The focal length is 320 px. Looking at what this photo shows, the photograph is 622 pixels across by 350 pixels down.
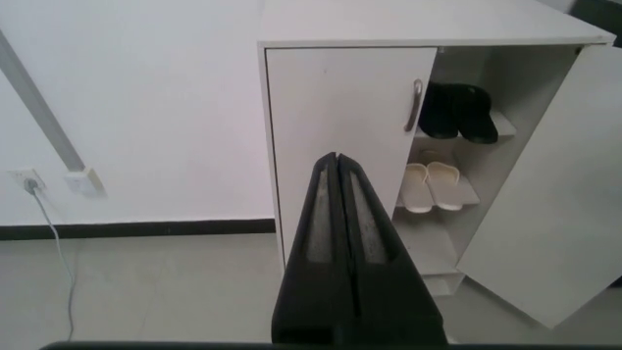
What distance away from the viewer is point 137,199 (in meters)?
1.10

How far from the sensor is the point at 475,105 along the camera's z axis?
754 mm

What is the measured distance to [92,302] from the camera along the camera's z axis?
1.05m

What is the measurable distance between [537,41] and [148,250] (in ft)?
4.14

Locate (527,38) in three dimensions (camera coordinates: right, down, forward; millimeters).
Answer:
(335, -212, 499)

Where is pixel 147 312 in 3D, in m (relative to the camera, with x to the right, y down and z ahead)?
(-0.528, 0.444, 1.030)

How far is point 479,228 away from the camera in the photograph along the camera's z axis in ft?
2.76

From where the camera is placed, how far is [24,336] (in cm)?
97.9

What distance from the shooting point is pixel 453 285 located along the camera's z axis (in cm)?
104.4

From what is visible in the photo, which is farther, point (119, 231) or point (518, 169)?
point (119, 231)

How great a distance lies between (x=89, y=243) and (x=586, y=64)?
1.51 m

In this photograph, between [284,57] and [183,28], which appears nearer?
[284,57]

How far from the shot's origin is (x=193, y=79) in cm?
82.8

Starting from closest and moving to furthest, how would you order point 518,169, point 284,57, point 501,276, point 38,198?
point 284,57 → point 518,169 → point 501,276 → point 38,198

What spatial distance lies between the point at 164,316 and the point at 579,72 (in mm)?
1216

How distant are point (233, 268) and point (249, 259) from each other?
65mm

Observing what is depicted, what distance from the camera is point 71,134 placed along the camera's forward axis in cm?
92.2

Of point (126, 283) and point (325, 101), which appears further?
point (126, 283)

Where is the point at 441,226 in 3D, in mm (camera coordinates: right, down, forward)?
(447, 177, 1097)

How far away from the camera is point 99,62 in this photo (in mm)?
791

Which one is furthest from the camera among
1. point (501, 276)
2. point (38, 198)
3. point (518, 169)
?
point (38, 198)

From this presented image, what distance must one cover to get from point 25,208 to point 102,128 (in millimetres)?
516

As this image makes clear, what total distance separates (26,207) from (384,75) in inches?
50.49
